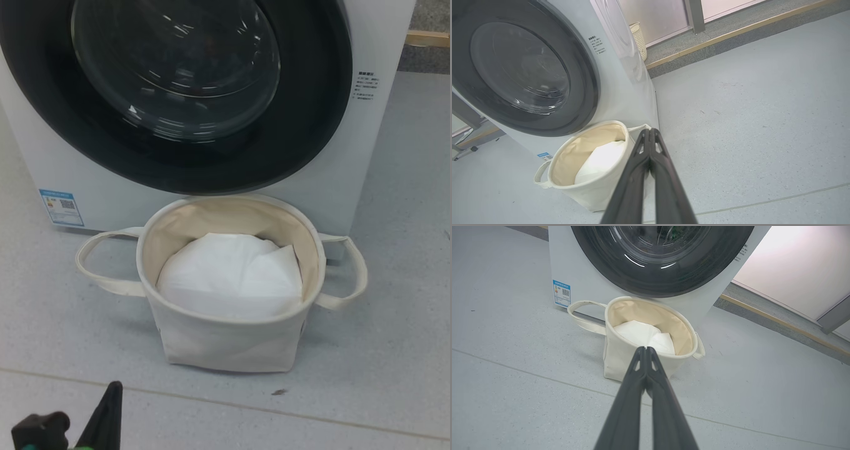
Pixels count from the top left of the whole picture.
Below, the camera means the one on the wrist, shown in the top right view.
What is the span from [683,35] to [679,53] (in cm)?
31.4

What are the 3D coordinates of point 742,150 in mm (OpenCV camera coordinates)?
(321, 133, 529)

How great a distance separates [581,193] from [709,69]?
0.957 m

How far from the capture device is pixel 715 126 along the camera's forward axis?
654 mm

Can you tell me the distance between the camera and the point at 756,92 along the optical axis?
0.703 meters

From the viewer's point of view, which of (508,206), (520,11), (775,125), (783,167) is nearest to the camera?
(520,11)

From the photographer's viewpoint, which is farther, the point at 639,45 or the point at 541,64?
the point at 639,45

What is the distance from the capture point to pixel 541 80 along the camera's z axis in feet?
1.688

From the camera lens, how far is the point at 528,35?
403mm

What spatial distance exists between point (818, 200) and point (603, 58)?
0.671 m

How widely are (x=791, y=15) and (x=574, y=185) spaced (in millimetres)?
1473

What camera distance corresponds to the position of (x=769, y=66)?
0.797 metres

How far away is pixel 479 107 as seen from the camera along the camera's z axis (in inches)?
19.23

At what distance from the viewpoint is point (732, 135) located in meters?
0.589

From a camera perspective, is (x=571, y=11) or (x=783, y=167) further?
(x=783, y=167)

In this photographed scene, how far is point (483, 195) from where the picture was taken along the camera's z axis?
0.948m

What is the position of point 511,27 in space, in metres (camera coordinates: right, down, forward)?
(-0.363, -0.223, 0.387)
